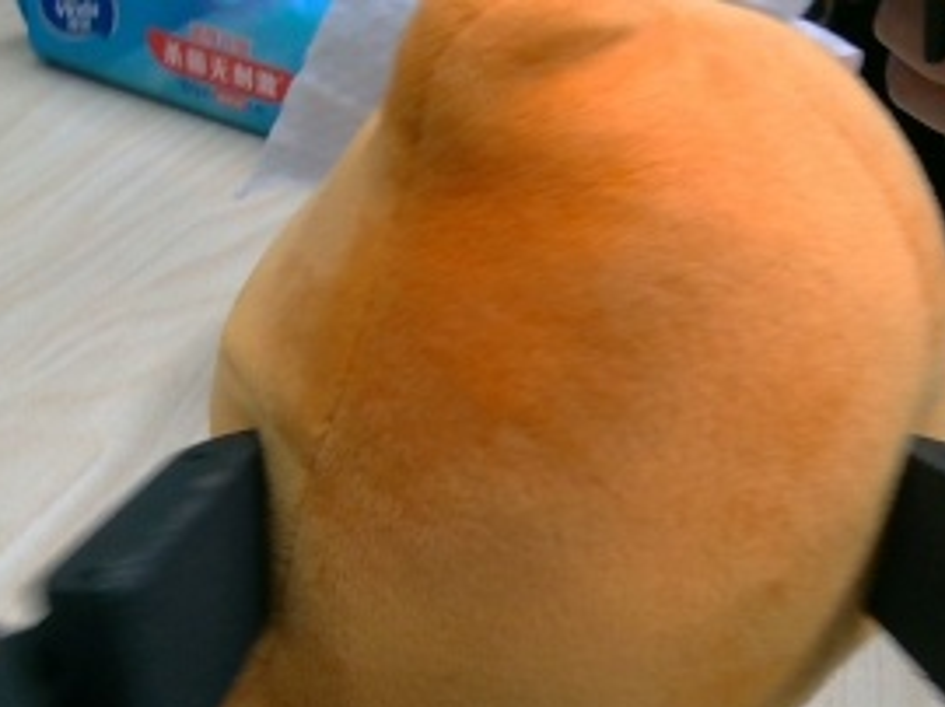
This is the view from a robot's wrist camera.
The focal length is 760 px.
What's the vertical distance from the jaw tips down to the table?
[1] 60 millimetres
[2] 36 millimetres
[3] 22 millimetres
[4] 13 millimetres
[1] 60 millimetres
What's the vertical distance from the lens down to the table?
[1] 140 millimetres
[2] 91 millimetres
[1] 140 millimetres
